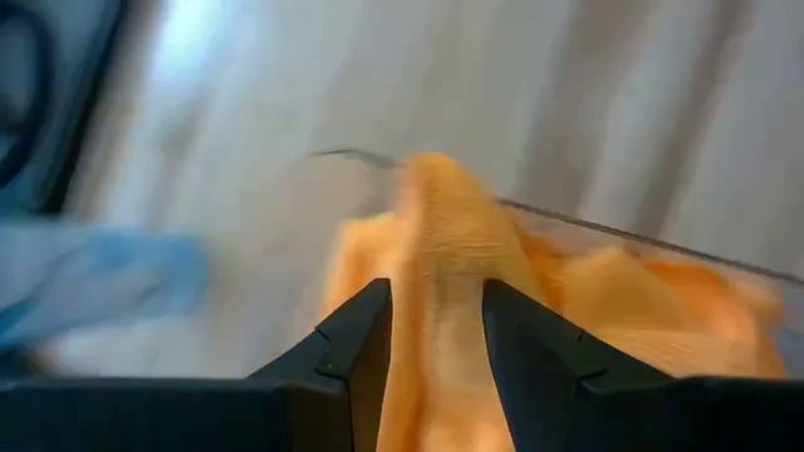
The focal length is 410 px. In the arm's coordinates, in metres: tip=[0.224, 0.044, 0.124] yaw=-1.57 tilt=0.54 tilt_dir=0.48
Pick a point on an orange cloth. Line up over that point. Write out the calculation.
Orange cloth: at (666, 309)
Where the gripper would land: (485, 290)
Offset right in the picture: about 0.080 m
Offset up in the picture: about -0.007 m
Picture right, in the arm's axes = (cos(yaw), sin(yaw)) = (cos(-1.57), sin(-1.57)) = (0.001, -1.000)
Picture up, in the arm's axes = (-sin(yaw), cos(yaw)) = (1.000, 0.001)
Move = offset right * picture right + offset up * picture up = 0.080 * (0.001, -1.000) + (-0.007) * (1.000, 0.001) = (-0.007, -0.080) m
Goal = tip + move = (0.224, 0.044) + (-0.007, -0.080) = (0.217, -0.036) m
Length of the move = sqrt((-0.007)^2 + (-0.080)^2) = 0.080 m
Already lined up (within 0.02 m)? 0.080 >= 0.02, so no
